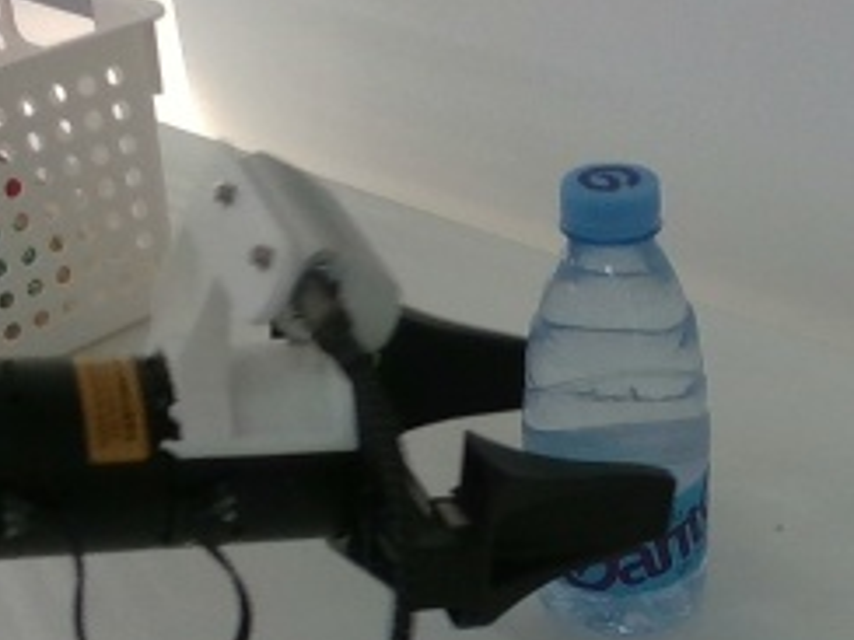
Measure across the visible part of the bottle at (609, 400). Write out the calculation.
Real size: about 5.9 cm
Endpoints: (526, 400), (705, 400)
Size in pixels = 705 - 526 = 179 px
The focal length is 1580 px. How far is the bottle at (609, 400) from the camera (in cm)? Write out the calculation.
Distance = focal length * real size / size in pixels = 1580 * 5.9 / 179 = 52.1 cm
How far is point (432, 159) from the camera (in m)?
0.940
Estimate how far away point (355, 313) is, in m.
0.436
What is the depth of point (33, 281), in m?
0.713
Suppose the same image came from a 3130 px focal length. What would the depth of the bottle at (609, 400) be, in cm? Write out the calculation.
Distance = focal length * real size / size in pixels = 3130 * 5.9 / 179 = 103.2 cm
